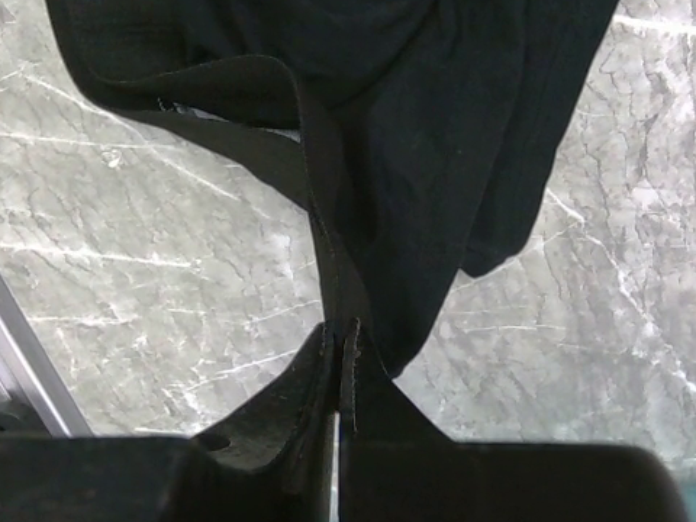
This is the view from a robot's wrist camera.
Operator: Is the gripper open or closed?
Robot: Closed, or nearly so
Operator: If I'm looking through this camera, how far away is the spot at (205, 277)? Use centimeters. Tell me briefly.
Robot: Approximately 26.6 cm.
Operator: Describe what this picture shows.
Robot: A dark gripper with its jaws together is at the edge of a piece of black fabric, above a grey marble-patterned surface with white veins.
Operator: What is the direct line distance between the fabric at (440, 94) and the spot at (467, 369)? Use centimeters. Tell me briefly.
Robot: 13.7 cm or so.
Operator: What depth would a depth sensor at the camera report for the spot at (660, 25)? Use centimeters. Answer in a sentence.
Robot: It's roughly 22.2 cm from the lens.
Operator: Checking: how far is the fabric at (440, 94) from my camera right now? Use centimeters. Tell me briefly.
Robot: Looks like 23.2 cm.
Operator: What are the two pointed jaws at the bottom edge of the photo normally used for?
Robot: Gripping and holding things
